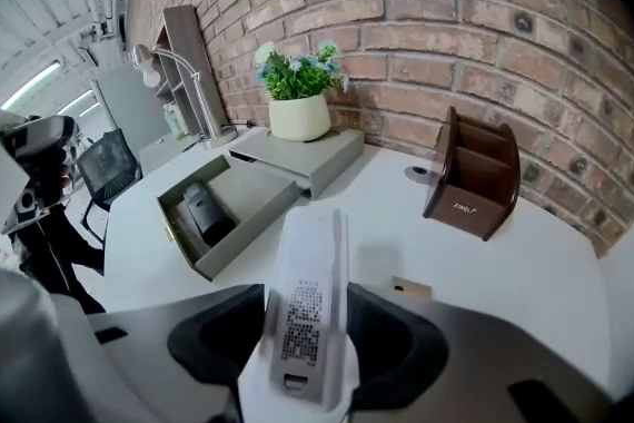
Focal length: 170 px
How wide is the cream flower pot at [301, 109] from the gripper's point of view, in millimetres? 77
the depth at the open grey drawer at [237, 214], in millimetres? 262
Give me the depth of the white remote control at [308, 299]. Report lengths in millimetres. 87
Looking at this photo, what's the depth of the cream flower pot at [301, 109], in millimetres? 276
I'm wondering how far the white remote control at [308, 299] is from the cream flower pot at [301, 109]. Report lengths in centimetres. 29
